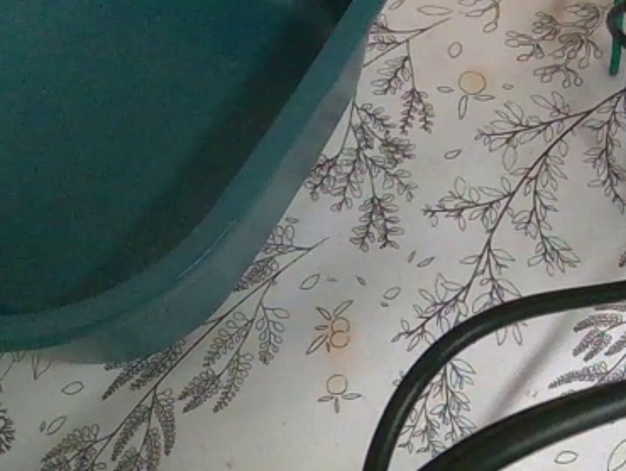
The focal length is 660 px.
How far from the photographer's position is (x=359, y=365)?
0.18 meters

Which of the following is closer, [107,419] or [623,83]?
[107,419]

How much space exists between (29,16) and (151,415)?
0.451 ft

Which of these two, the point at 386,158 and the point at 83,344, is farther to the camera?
the point at 386,158

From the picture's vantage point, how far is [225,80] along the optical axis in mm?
214

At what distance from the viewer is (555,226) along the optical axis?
19.5 centimetres

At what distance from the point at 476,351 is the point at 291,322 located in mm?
52

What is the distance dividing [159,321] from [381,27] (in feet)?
0.43

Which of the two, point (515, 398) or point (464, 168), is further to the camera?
point (464, 168)

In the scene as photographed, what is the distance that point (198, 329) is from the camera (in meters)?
0.18

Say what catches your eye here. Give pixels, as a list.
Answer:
- black cable [569, 412]

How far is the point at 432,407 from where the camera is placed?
174mm

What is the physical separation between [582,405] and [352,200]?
0.14 meters

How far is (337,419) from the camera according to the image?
173mm

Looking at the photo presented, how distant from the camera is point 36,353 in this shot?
182 millimetres

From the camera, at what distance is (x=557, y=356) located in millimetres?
179

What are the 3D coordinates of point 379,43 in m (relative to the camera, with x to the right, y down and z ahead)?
(0.022, -0.063, 0.223)

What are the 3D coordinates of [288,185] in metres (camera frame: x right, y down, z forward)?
(-0.006, -0.013, 0.172)
